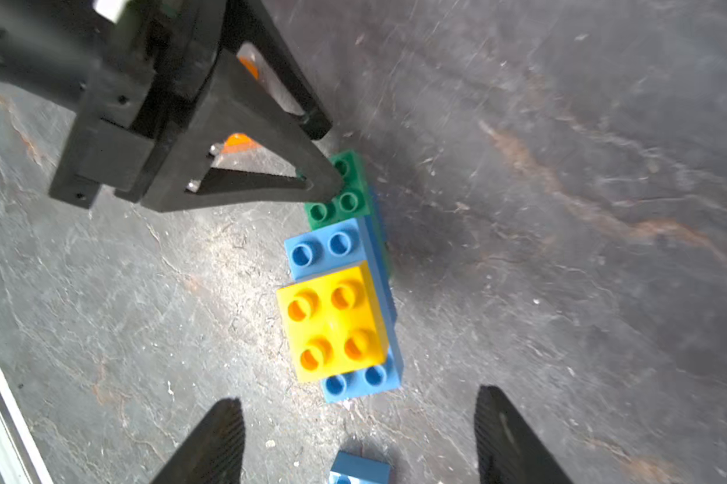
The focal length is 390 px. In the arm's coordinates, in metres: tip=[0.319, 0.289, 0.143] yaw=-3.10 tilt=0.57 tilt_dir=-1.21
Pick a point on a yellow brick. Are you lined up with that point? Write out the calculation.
Yellow brick: pixel (333, 316)
Where the gripper would land: (380, 361)
Offset right in the image ~ -0.017 m
Offset up in the image ~ 0.016 m
Image right, in the arm's axes = (cos(yaw), sin(yaw)) = (cos(-3.10), sin(-3.10)) = (-0.999, -0.042)
Image up, in the arm's axes = (-sin(yaw), cos(yaw)) = (0.042, -0.999)
Move = offset right * image right + offset up * image up = -0.017 * (-0.999, -0.042) + 0.016 * (0.042, -0.999) = (0.018, -0.015) m
Goal = tip + move = (0.319, 0.289) + (0.018, -0.015) = (0.337, 0.274) m
Length of the move = sqrt(0.018**2 + (-0.015)**2) = 0.023 m
Lined up (within 0.02 m)? 0.023 >= 0.02, so no
